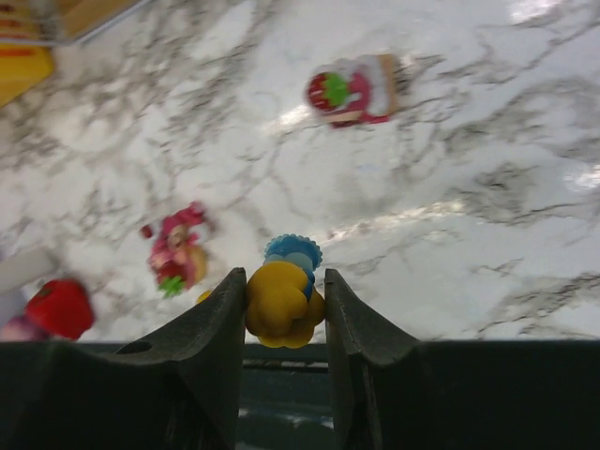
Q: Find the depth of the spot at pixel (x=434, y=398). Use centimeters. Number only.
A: 3.1
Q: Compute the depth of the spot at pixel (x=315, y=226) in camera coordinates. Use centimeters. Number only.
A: 31.9
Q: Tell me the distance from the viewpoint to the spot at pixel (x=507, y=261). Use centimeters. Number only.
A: 25.2
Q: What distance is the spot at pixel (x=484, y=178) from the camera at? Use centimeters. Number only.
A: 24.0
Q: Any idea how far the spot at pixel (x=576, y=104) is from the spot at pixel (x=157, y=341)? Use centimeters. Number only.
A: 24.2
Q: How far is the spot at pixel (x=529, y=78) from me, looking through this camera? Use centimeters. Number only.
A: 21.0
